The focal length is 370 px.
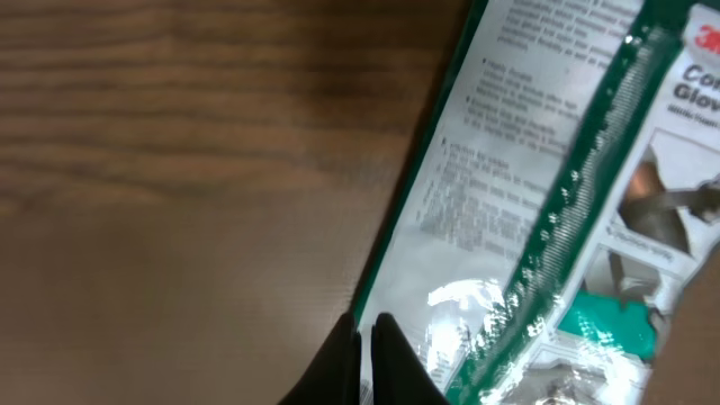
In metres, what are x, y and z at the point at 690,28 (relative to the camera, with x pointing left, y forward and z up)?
(-0.123, 0.137, 0.066)

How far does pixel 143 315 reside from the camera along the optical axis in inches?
7.32

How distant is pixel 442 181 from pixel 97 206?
16.4 cm

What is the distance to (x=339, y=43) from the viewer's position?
6.00 inches

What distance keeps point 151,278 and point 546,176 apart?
7.54 inches

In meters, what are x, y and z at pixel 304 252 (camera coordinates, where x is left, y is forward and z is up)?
(0.028, 0.173, -0.023)

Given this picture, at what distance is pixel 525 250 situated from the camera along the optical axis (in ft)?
0.527

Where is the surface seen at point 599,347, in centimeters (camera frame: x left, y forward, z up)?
(-10.7, 16.4, -6.5)

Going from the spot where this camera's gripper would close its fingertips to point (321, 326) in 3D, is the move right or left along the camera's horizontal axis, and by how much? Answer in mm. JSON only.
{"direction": "left", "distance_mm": 20}

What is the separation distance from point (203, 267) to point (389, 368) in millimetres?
140

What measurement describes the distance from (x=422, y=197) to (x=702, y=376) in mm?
163

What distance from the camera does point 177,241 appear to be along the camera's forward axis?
0.577 ft

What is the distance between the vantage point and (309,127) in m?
0.161

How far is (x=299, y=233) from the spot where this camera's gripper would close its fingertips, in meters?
0.084

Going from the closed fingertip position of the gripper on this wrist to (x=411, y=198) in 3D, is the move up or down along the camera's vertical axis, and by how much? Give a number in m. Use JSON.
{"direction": "up", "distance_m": 0.036}

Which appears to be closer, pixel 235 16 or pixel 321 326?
pixel 235 16

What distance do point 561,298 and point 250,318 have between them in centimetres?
14.7

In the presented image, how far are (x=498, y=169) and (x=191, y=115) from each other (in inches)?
5.39

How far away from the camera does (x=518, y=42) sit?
148 millimetres

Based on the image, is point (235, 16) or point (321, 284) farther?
point (321, 284)

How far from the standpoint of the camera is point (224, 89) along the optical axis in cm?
15.9

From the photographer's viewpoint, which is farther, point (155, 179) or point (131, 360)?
point (131, 360)

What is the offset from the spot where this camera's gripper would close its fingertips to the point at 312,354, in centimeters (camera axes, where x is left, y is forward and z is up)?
(2.5, 9.0, -4.4)

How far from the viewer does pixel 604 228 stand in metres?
0.154

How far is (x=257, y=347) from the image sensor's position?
0.186 metres
